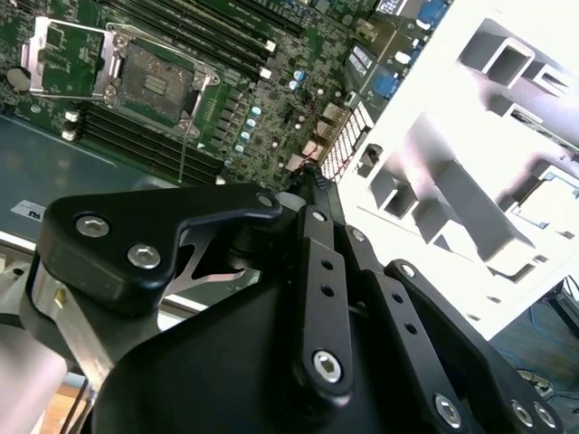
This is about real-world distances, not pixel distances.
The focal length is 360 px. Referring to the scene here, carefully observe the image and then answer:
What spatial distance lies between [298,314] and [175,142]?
1.025ft

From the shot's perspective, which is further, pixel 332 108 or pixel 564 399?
pixel 564 399

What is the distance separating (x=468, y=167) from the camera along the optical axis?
371mm

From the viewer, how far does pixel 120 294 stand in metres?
0.070

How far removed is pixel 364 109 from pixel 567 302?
1.234m

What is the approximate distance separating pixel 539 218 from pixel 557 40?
0.177m

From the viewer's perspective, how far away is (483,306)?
1.582ft

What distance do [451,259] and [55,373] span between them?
0.478 m

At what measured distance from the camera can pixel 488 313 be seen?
1.604 feet

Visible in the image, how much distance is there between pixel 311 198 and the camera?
0.143 meters

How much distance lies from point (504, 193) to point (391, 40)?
265 mm

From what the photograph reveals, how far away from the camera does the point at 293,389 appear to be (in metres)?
0.062

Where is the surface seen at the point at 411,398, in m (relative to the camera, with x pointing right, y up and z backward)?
(0.024, -0.036, -0.069)

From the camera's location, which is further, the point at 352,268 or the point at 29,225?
the point at 29,225

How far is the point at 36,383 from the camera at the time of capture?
0.379 m

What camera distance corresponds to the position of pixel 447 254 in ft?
1.435

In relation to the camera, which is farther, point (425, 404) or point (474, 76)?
point (474, 76)

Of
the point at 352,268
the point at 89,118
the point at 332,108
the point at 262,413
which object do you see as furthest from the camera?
the point at 89,118

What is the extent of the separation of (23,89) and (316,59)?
268 millimetres

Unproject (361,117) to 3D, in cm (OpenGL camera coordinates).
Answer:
(5.2, 6.8, -25.5)

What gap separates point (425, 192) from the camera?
1.274 ft

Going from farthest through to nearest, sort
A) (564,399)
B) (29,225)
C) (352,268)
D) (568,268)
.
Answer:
(564,399), (568,268), (29,225), (352,268)

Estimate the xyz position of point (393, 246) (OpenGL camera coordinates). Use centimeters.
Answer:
(12.8, -3.9, -43.3)
